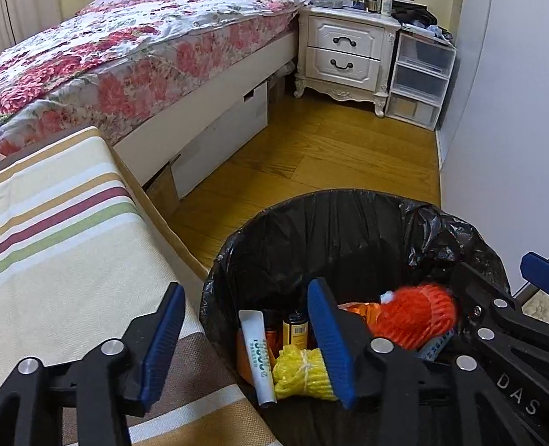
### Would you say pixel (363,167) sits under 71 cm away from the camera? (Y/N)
N.

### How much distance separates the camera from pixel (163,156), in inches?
32.7 in, roughly.

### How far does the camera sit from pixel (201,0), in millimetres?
1020 mm.

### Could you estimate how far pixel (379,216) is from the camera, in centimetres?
30.8 cm, roughly.

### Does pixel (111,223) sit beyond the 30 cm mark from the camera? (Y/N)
N.

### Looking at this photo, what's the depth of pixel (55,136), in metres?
I'd estimate 0.253 m.

